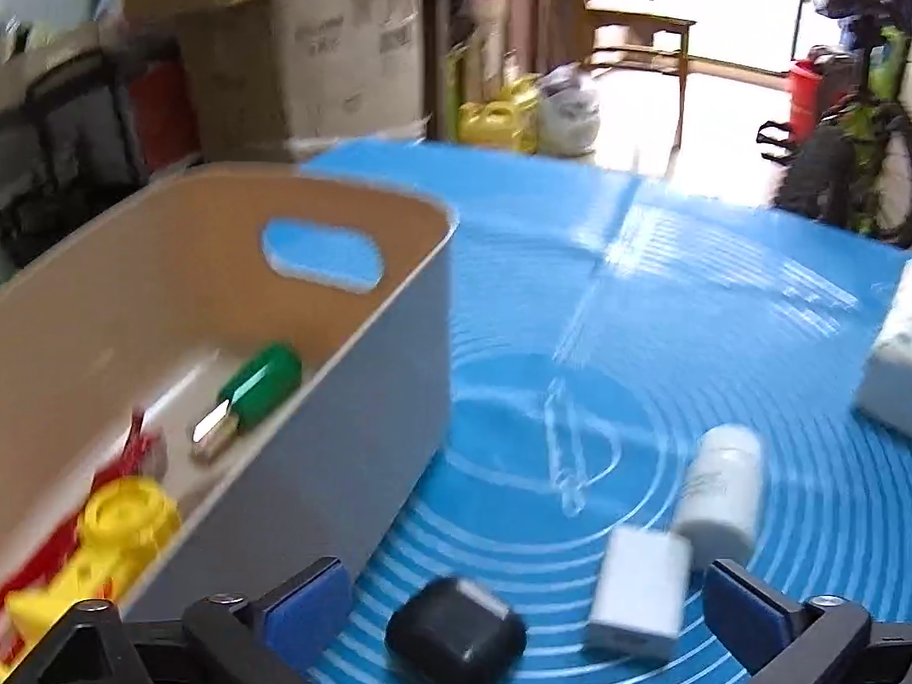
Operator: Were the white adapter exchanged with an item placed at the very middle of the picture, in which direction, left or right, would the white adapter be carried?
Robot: left
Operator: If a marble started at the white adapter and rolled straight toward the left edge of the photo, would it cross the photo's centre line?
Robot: yes
